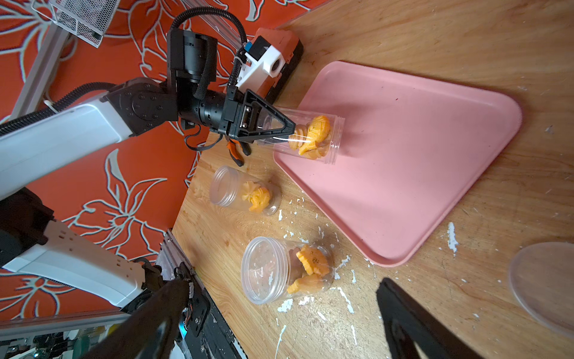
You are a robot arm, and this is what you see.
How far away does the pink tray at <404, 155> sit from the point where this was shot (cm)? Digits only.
26.7
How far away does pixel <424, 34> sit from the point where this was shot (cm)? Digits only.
29.7
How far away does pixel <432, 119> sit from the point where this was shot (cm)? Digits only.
25.7
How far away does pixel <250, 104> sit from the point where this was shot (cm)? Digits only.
29.0
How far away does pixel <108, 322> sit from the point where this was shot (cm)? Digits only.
66.9
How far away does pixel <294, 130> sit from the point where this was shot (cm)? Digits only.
29.4
